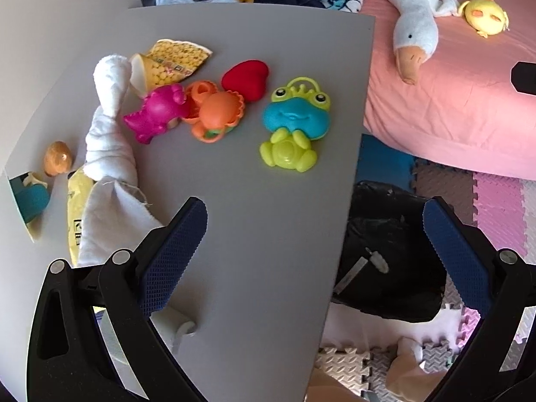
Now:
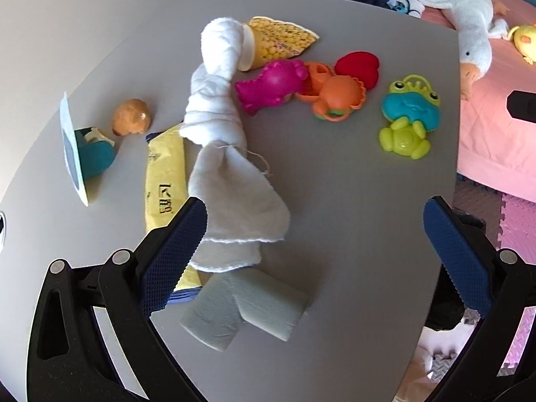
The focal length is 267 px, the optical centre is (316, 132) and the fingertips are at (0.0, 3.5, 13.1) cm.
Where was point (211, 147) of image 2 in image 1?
[99, 184]
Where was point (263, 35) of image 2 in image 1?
[153, 62]
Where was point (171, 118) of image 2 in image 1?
[83, 157]
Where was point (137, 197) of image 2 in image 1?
[64, 232]
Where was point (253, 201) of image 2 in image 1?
[136, 231]
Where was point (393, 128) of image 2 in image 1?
[272, 141]
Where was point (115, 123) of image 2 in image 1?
[45, 166]
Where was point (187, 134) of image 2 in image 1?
[87, 172]
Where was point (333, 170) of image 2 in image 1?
[214, 193]
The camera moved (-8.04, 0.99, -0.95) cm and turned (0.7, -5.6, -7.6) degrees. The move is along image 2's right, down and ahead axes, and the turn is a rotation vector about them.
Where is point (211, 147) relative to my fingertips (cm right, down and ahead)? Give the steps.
In image 1: (99, 184)
Lens distortion: too large to triangulate
Depth by eye: about 17.6 cm
Right of the camera: about -7.3 cm
Down from the camera: about 1.0 cm
From the fingertips = (right, down, depth) - fingertips = (-7.3, 1.0, 17.6) - (0.0, 3.5, 13.1) = (-7.3, -2.5, 4.5) cm
Would closing now pinch that exact spot? no
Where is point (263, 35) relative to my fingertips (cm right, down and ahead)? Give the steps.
In image 1: (153, 62)
Lens distortion: too large to triangulate
Depth by eye: about 25.8 cm
Right of the camera: about -5.4 cm
Down from the camera: about -9.9 cm
From the fingertips = (right, down, depth) - fingertips = (-5.4, -9.9, 25.8) - (0.0, 3.5, 13.1) = (-5.4, -13.4, 12.7) cm
Would closing now pinch that exact spot? no
